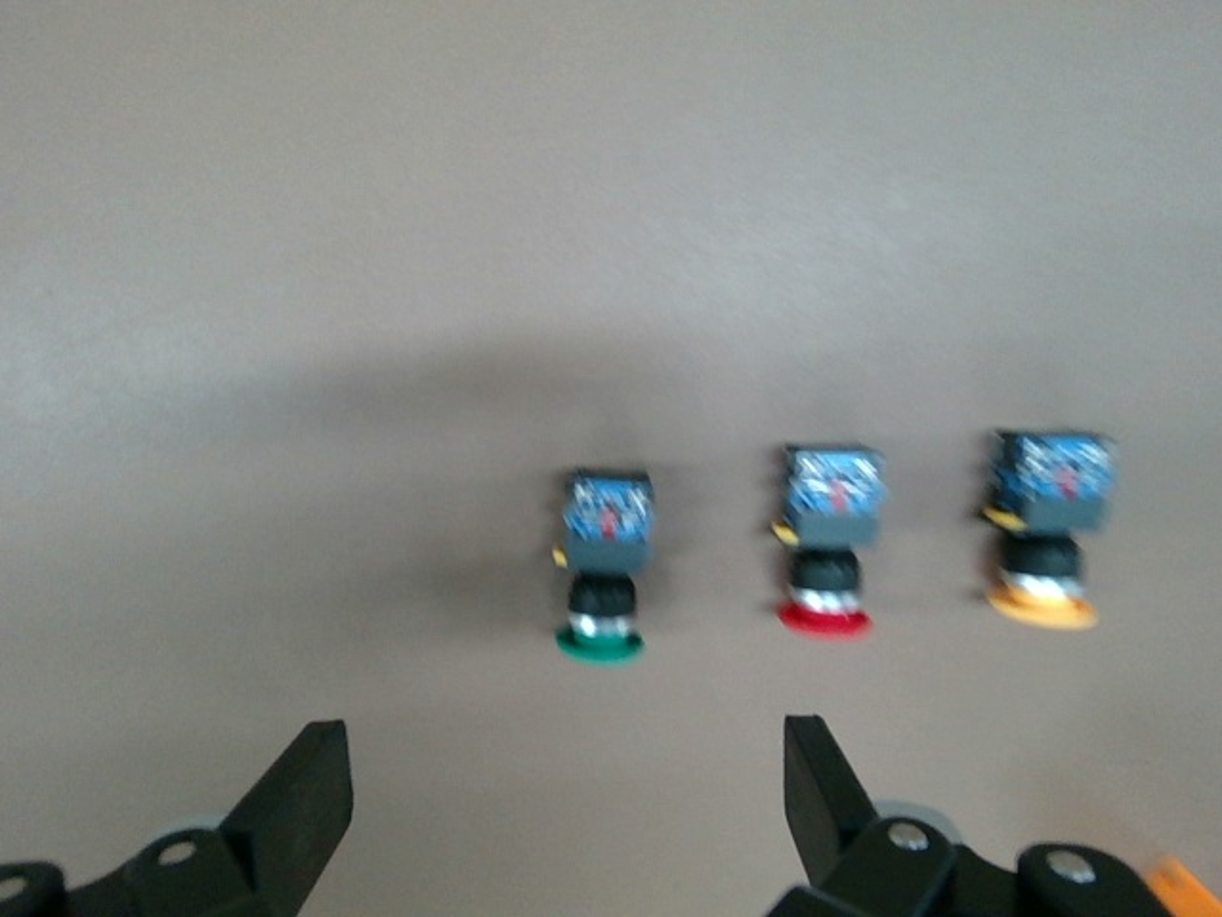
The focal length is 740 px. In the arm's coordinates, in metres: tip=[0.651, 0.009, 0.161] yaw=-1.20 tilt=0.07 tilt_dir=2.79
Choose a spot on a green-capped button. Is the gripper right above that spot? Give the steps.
Green-capped button: pixel (606, 562)
Spot straight below the gripper: (602, 549)
Gap right in the image ~ 0.002 m
Gap up in the image ~ -0.006 m
Image right, in the arm's axes = (cos(yaw), sin(yaw)) = (cos(-1.20), sin(-1.20)) = (0.362, -0.932)
Image up, in the arm's axes = (-sin(yaw), cos(yaw)) = (0.932, 0.362)
Move = gap right * image right + gap up * image up = 0.002 * (0.362, -0.932) + (-0.006) * (0.932, 0.362) = (-0.005, -0.004) m
Target = tip + move = (0.651, 0.009) + (-0.005, -0.004) = (0.646, 0.005) m
Length of the move = sqrt((-0.005)**2 + (-0.004)**2) = 0.006 m
Lined up (within 0.02 m)? 0.006 < 0.02, so yes
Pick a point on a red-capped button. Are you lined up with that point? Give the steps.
Red-capped button: pixel (831, 533)
Spot straight below the gripper: (602, 549)
Gap right in the image ~ 0.093 m
Gap up in the image ~ 0.007 m
Image right, in the arm's axes = (cos(yaw), sin(yaw)) = (cos(-1.20), sin(-1.20)) = (0.362, -0.932)
Image up, in the arm's axes = (-sin(yaw), cos(yaw)) = (0.932, 0.362)
Move = gap right * image right + gap up * image up = 0.093 * (0.362, -0.932) + 0.007 * (0.932, 0.362) = (0.040, -0.084) m
Target = tip + move = (0.651, 0.009) + (0.040, -0.084) = (0.691, -0.075) m
Length of the move = sqrt(0.040**2 + (-0.084)**2) = 0.093 m
Lined up (within 0.02 m)? 0.093 >= 0.02, so no
